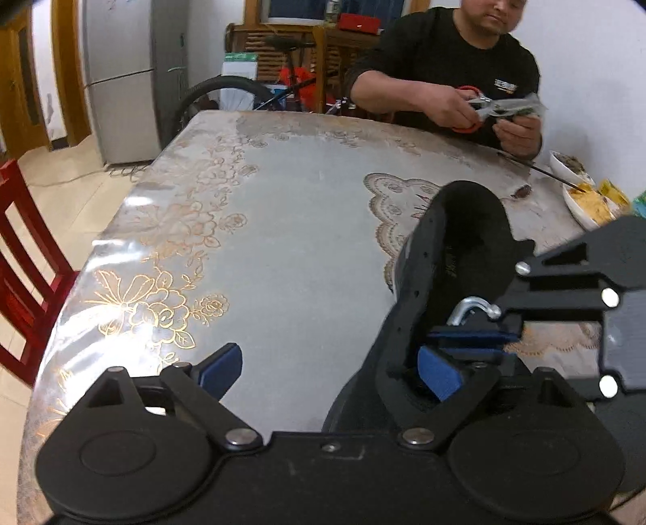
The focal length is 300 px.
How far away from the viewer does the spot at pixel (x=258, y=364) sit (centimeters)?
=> 22
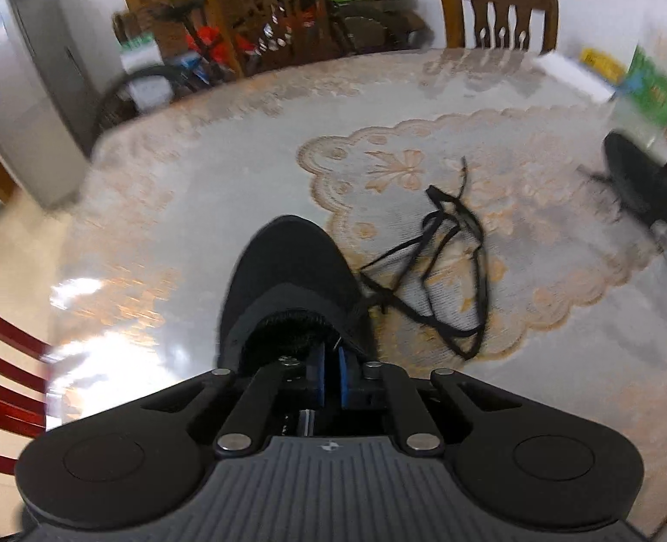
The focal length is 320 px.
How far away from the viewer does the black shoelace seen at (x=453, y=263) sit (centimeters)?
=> 25
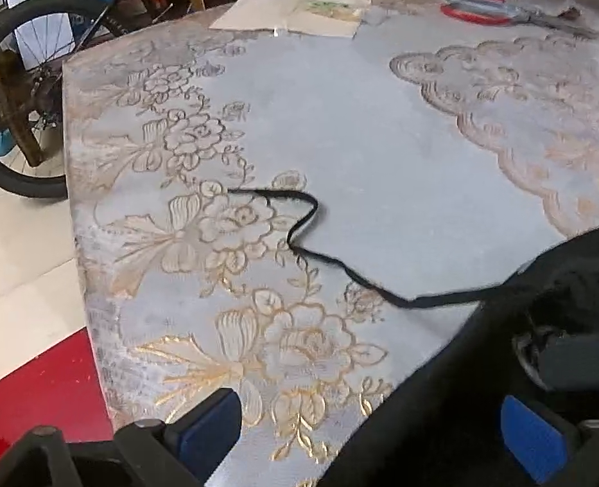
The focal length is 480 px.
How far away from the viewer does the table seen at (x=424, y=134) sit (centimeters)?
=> 38
